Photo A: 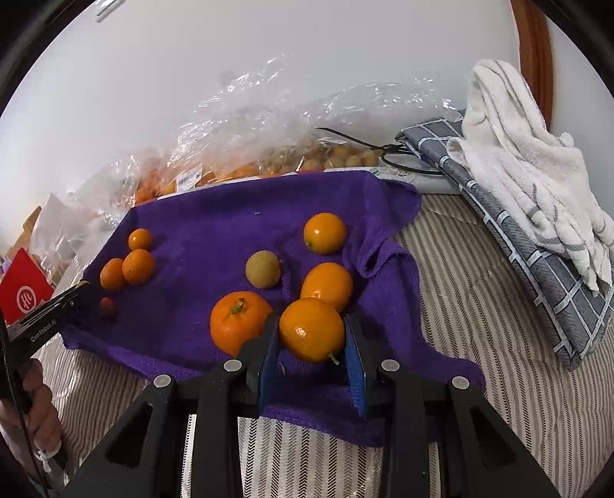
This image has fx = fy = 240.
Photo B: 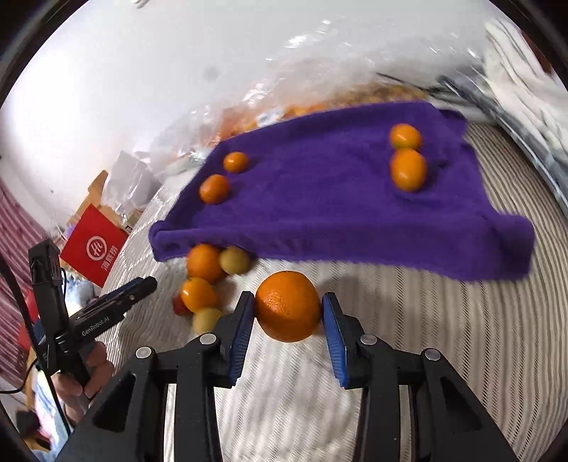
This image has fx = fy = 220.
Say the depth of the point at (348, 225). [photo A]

203 mm

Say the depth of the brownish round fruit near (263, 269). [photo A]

165 mm

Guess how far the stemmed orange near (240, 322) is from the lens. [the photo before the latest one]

123 mm

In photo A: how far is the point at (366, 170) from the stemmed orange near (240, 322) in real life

183 mm

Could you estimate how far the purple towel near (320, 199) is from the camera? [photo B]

204 mm

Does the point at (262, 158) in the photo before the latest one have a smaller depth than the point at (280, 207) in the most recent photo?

No

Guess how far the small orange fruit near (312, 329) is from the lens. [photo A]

101 mm

